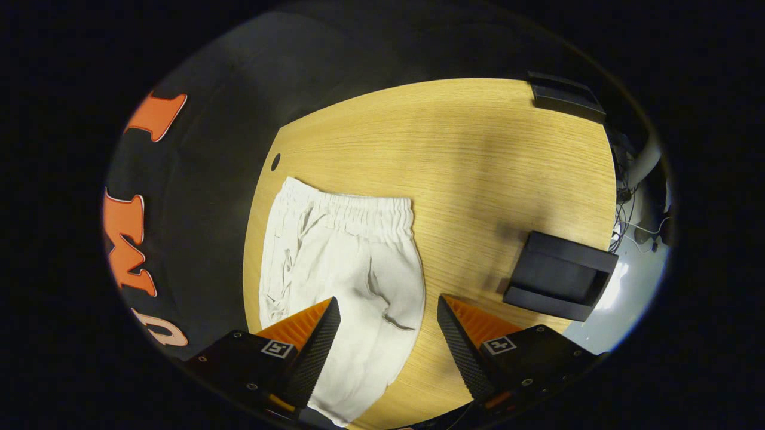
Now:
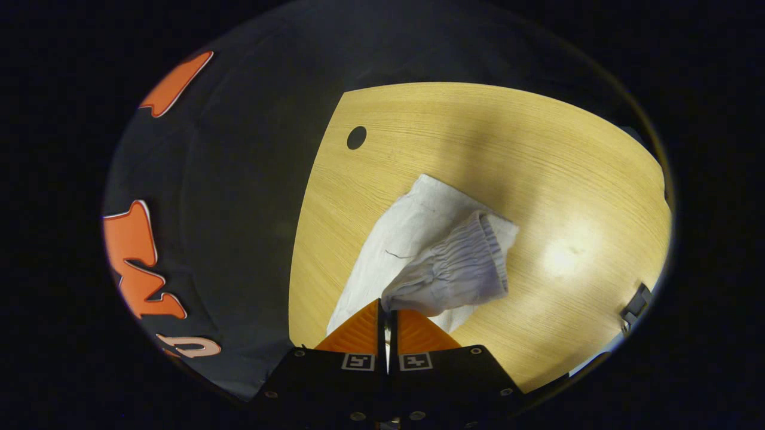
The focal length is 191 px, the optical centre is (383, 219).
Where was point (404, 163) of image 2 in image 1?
[290, 174]
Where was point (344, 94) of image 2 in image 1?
[279, 130]
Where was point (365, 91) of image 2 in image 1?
[293, 123]
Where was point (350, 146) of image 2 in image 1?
[272, 168]
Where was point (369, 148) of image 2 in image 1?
[280, 168]
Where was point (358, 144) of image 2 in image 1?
[276, 166]
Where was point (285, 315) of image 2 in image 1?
[242, 319]
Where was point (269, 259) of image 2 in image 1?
[224, 261]
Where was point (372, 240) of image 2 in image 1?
[269, 230]
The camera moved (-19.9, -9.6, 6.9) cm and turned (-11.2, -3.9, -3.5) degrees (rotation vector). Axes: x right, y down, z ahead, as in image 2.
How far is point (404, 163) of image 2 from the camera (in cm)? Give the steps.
In image 1: (290, 174)
Lens distortion: too large to triangulate
Estimated depth ≈ 28.2 cm
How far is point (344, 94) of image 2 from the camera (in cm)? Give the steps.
In image 1: (279, 130)
Lens distortion: too large to triangulate
Estimated depth ≈ 41.3 cm
